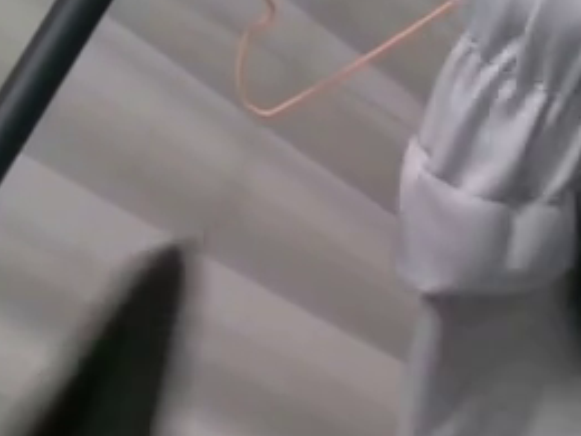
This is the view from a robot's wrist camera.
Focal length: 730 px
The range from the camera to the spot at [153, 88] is 103 cm.
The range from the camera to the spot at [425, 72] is 120 cm.
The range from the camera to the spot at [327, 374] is 115 cm.
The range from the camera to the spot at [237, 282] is 108 cm.
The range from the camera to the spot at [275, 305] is 111 cm.
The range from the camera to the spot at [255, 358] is 110 cm.
